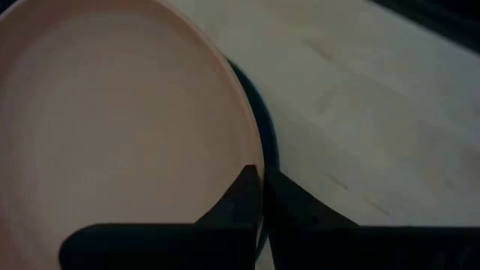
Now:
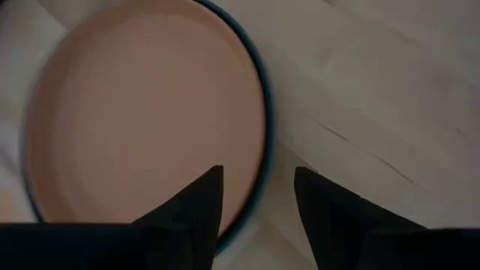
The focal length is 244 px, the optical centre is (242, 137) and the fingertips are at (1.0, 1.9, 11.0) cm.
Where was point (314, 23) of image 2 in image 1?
[315, 72]
